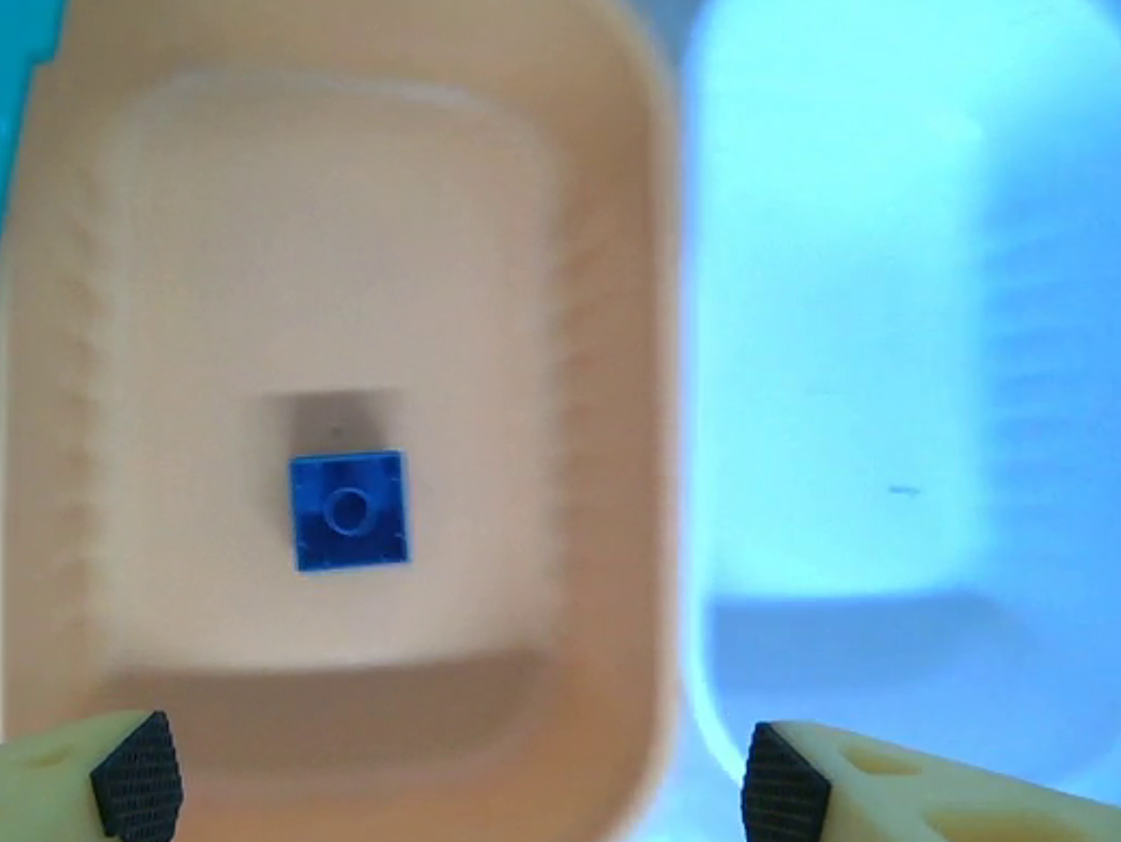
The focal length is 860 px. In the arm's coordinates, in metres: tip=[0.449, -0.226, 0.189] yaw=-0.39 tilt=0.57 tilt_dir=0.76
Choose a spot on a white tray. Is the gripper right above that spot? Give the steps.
White tray: pixel (903, 247)
Going straight down, the gripper lands at: (319, 593)
Gap right in the image ~ 0.209 m
Gap up in the image ~ 0.120 m
Image right, in the arm's axes = (cos(yaw), sin(yaw)) = (cos(-0.39), sin(-0.39)) = (0.925, -0.380)
Image up, in the arm's axes = (-sin(yaw), cos(yaw)) = (0.380, 0.925)
Move = gap right * image right + gap up * image up = 0.209 * (0.925, -0.380) + 0.120 * (0.380, 0.925) = (0.239, 0.032) m
Goal = tip + move = (0.449, -0.226) + (0.239, 0.032) = (0.688, -0.194) m
Distance to move = sqrt(0.239**2 + 0.032**2) = 0.241 m
Lined up (within 0.02 m)? 0.241 >= 0.02, so no
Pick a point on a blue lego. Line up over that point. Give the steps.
Blue lego: pixel (349, 509)
Going straight down, the gripper lands at: (319, 593)
Gap right in the image ~ 0.007 m
Gap up in the image ~ 0.026 m
Image right, in the arm's axes = (cos(yaw), sin(yaw)) = (cos(-0.39), sin(-0.39)) = (0.925, -0.380)
Image up, in the arm's axes = (-sin(yaw), cos(yaw)) = (0.380, 0.925)
Move = gap right * image right + gap up * image up = 0.007 * (0.925, -0.380) + 0.026 * (0.380, 0.925) = (0.016, 0.021) m
Goal = tip + move = (0.449, -0.226) + (0.016, 0.021) = (0.465, -0.205) m
Distance to move = sqrt(0.016**2 + 0.021**2) = 0.026 m
Already lined up (within 0.02 m)? 0.026 >= 0.02, so no
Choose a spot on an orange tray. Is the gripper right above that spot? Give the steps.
Orange tray: pixel (600, 356)
Going straight down, the gripper lands at: (319, 593)
Gap right in the image ~ 0.077 m
Gap up in the image ~ 0.070 m
Image right, in the arm's axes = (cos(yaw), sin(yaw)) = (cos(-0.39), sin(-0.39)) = (0.925, -0.380)
Image up, in the arm's axes = (-sin(yaw), cos(yaw)) = (0.380, 0.925)
Move = gap right * image right + gap up * image up = 0.077 * (0.925, -0.380) + 0.070 * (0.380, 0.925) = (0.098, 0.035) m
Goal = tip + move = (0.449, -0.226) + (0.098, 0.035) = (0.547, -0.191) m
Distance to move = sqrt(0.098**2 + 0.035**2) = 0.104 m
Lined up (within 0.02 m)? 0.104 >= 0.02, so no
